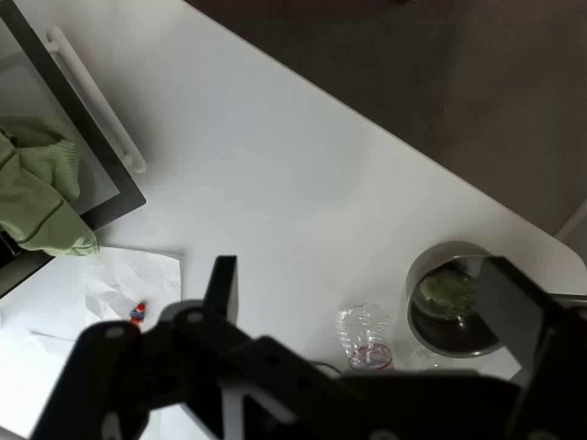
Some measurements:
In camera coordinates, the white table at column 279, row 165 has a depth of 615mm.
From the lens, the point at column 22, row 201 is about 525mm away.
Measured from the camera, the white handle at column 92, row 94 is 563mm away.
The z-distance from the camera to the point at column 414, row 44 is 1237mm.
